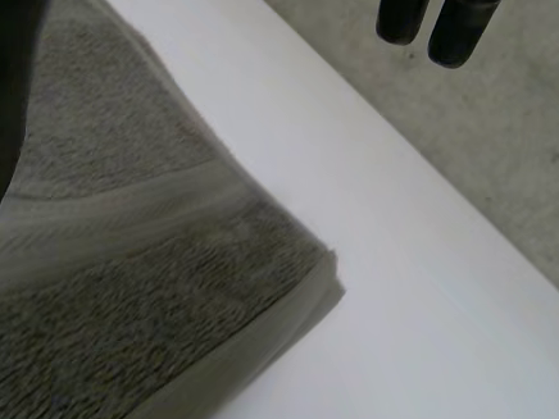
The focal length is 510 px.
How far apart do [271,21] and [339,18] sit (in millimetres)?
88

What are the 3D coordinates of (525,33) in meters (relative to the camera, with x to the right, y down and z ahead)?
(0.270, -0.194, 0.555)

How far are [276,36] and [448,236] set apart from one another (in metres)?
0.313

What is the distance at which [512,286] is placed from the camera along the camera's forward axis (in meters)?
0.546

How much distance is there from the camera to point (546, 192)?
1.927ft

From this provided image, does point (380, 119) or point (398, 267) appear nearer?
point (398, 267)

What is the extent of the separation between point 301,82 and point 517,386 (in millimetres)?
364

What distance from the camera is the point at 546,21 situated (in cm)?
54.2

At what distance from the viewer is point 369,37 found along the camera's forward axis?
0.631 metres

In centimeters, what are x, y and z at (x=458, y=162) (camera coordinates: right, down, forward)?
(21.6, -5.8, 62.2)

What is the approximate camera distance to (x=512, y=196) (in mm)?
604

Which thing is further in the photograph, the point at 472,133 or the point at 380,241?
the point at 472,133

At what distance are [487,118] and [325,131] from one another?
0.678 ft

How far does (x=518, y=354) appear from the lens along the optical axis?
1.505ft

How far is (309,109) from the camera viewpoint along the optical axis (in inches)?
21.40

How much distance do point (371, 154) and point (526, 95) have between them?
18.9 cm

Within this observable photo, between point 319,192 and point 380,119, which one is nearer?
point 319,192

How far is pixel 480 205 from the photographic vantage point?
0.622 m

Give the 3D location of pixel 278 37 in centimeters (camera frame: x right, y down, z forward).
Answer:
(-0.1, -21.6, 62.1)

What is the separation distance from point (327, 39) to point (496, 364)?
43.3cm

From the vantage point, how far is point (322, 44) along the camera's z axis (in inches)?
25.99
